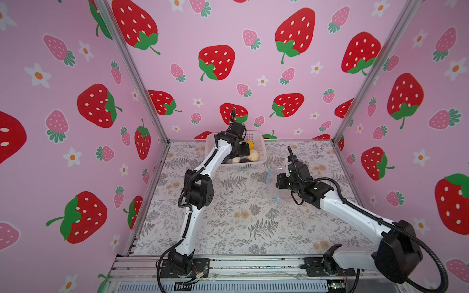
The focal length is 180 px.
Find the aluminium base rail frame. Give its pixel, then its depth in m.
(129, 274), 0.744 m
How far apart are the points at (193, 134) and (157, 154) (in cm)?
27.3
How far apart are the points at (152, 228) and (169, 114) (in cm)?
66.4
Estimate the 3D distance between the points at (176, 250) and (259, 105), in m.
0.852
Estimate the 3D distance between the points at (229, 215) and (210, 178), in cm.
38.7
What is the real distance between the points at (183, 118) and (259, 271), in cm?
93.8
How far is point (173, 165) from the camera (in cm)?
111.5
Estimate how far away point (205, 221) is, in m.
0.891
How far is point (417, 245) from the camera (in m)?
0.433
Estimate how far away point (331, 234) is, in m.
0.850
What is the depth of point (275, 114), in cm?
112.0
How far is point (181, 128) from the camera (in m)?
1.209
